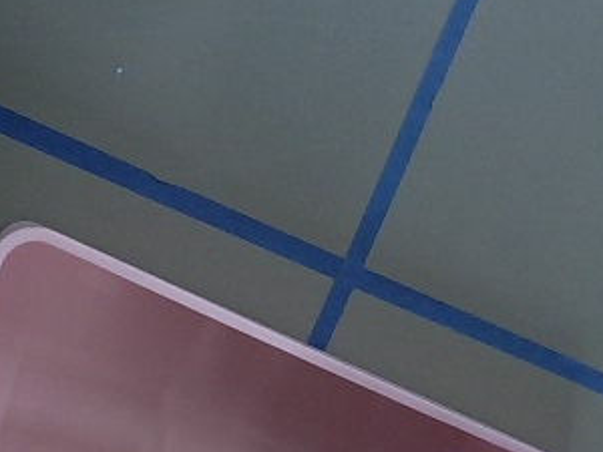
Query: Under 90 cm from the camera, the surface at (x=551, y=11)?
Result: yes
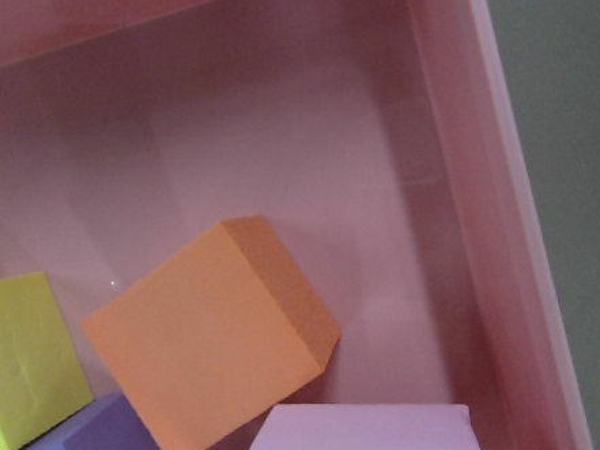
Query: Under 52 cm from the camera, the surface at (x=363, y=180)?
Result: yes
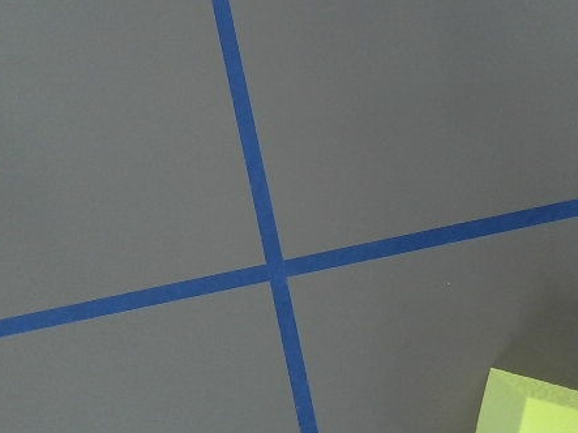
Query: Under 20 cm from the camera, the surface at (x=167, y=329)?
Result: no
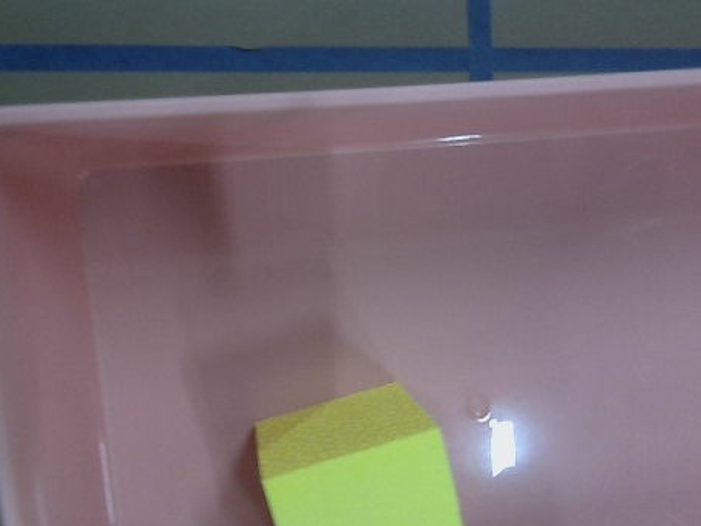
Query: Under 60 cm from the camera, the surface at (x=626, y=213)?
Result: yes
